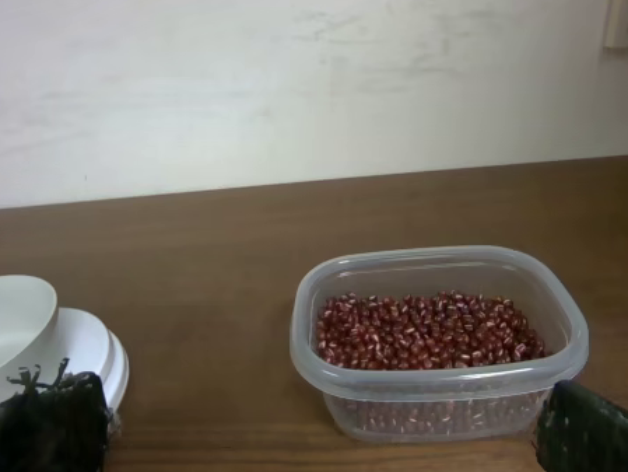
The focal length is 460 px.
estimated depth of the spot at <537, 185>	21.4 inches
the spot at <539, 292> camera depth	10.8 inches
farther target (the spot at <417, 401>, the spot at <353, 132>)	the spot at <353, 132>
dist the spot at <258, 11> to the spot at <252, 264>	11.6 inches
